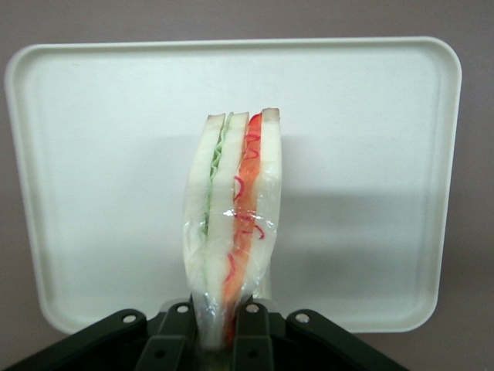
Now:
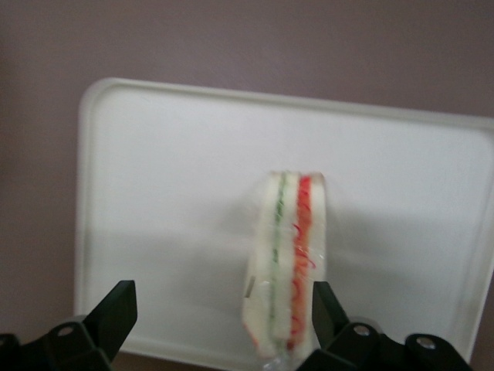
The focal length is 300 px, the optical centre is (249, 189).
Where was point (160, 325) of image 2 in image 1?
[133, 300]
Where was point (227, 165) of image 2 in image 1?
[173, 122]
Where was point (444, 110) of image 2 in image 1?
[382, 33]
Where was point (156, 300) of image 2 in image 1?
[124, 275]
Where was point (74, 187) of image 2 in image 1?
[15, 171]
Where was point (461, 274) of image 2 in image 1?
[421, 197]
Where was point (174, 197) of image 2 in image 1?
[124, 164]
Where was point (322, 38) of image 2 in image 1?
out of view
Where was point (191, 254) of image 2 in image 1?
[152, 221]
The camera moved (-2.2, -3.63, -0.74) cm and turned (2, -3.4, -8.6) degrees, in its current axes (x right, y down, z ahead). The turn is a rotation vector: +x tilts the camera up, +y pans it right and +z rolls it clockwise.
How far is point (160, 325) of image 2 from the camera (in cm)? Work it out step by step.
Same point in image 1: (133, 300)
Lens distortion: small
Corrected for the turn = (133, 300) rotated by (-2, 3.4, 8.6) degrees = (136, 292)
Disparity in y = 292 − 325 = -33 px
Pixels from centre = 292 − 189 = 103 px
Depth = (focal length × move down − pixels from centre × move ahead) / disparity = (300 × (-3.63) − 103 × (-0.74)) / (-33) = (-1089 − (-76.22)) / (-33) = -1012.78 / (-33) = 30.7 cm
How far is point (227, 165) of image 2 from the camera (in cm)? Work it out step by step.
Same point in image 1: (173, 122)
Lens distortion: small
Corrected for the turn = (173, 122) rotated by (-2, 3.4, 8.6) degrees = (202, 125)
Disparity in y = 125 − 165 = -40 px
Pixels from centre = 125 − 189 = -64 px
Depth = (focal length × move down − pixels from centre × move ahead) / disparity = (300 × (-3.63) − (-64) × (-0.74)) / (-40) = (-1089 − 47.36) / (-40) = -1136.36 / (-40) = 28.4 cm
